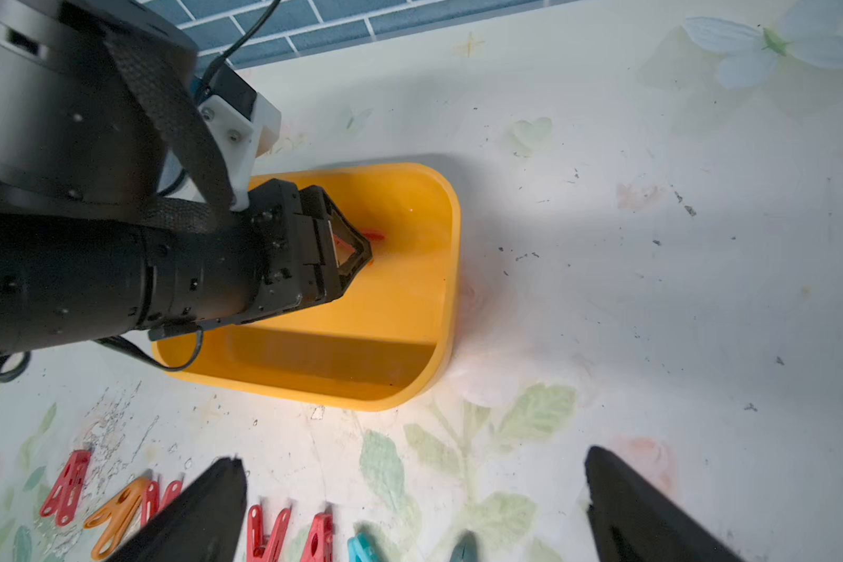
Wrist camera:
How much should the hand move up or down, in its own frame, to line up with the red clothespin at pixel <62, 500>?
23.9 cm down
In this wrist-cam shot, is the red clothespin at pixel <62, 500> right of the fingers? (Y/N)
N
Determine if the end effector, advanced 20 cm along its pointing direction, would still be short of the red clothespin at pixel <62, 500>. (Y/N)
N
